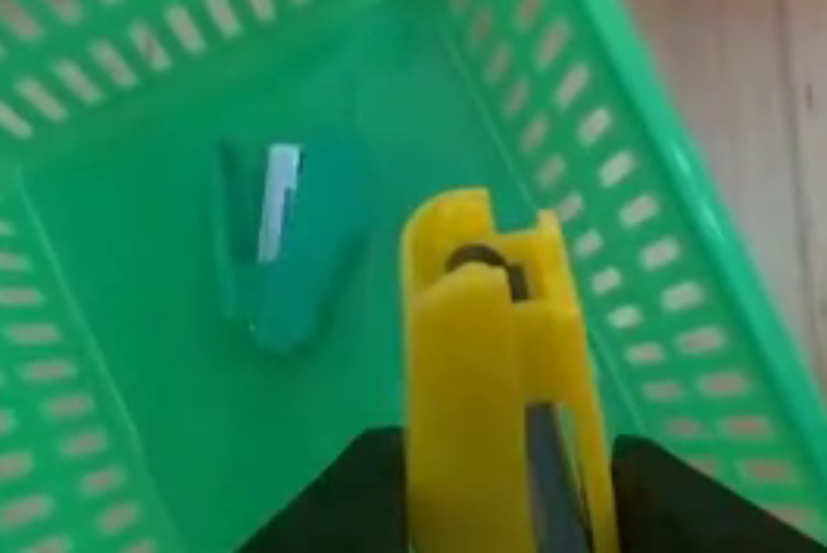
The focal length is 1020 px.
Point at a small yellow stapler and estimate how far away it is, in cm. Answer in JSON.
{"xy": [491, 398], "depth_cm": 8.6}
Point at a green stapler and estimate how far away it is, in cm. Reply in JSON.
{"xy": [285, 235], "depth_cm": 18.2}
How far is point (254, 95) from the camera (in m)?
0.191
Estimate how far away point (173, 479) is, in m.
0.186
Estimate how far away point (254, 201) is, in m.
0.188
